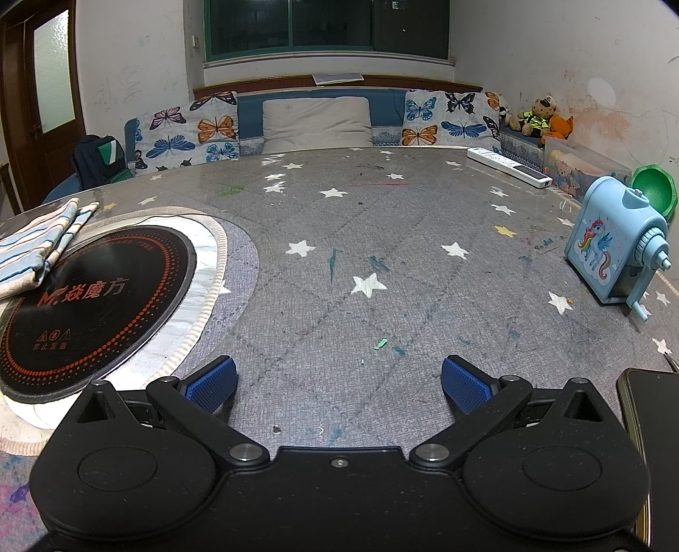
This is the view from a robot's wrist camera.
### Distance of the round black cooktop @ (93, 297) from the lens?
Maybe 205 millimetres.

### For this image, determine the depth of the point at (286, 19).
I'd estimate 1849 millimetres.

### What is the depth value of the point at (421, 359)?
It's roughly 159 millimetres from the lens.

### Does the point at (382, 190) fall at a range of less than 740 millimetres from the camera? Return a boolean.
True

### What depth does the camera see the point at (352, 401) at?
Somewhere near 141 millimetres.

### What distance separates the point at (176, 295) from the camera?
The depth is 208 millimetres.

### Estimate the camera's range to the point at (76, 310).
I'd estimate 192 millimetres.

